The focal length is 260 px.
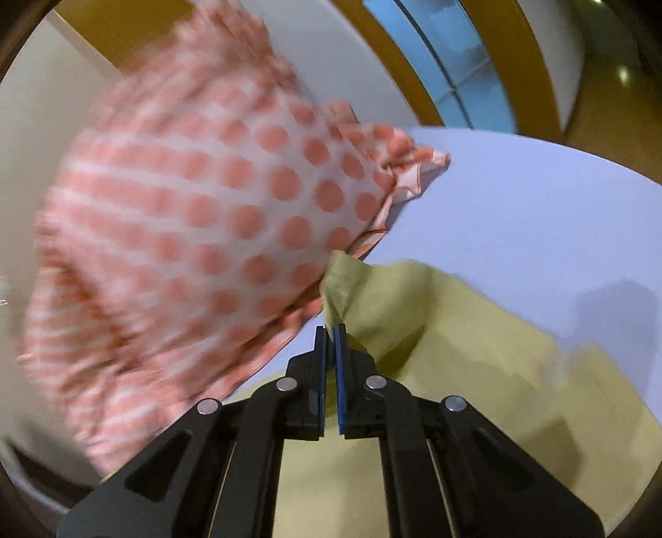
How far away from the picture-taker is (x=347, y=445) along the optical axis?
4.62 inches

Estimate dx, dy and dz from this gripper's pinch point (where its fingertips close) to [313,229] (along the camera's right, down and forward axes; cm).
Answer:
(-1.4, -6.6, 5.4)

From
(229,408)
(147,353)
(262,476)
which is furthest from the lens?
(147,353)

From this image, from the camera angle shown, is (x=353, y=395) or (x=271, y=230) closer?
(x=353, y=395)

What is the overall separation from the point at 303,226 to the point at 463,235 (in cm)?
11.3

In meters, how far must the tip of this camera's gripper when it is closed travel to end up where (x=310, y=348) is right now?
0.060

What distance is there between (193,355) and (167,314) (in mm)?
44

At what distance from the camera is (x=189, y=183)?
0.495 feet

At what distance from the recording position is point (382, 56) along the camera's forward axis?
0.379 meters

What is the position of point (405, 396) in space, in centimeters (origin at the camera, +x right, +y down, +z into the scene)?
(2.3, 3.9, 6.8)

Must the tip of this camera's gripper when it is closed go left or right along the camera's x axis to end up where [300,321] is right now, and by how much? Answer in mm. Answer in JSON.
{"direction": "left", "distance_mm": 26}

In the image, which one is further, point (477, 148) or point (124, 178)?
point (477, 148)

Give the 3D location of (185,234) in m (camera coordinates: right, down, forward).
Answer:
(-0.101, -0.024, 0.155)

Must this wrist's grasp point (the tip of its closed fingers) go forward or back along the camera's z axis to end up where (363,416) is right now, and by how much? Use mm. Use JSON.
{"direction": "back", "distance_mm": 64}

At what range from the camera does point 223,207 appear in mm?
157

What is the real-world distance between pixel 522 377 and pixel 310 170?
0.616ft

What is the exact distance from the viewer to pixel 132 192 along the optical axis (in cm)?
14.5

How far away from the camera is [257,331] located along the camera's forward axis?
19.7cm

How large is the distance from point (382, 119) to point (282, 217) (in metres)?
0.423

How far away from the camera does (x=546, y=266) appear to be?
4.02 inches

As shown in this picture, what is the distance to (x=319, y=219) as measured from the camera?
0.183 metres

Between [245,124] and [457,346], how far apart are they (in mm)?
204

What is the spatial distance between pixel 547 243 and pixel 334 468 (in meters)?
0.180

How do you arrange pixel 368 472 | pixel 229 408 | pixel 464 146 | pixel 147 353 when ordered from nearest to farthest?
pixel 229 408
pixel 368 472
pixel 147 353
pixel 464 146

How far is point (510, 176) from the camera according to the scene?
151mm

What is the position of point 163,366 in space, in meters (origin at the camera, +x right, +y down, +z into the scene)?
(-0.158, 0.092, 0.187)
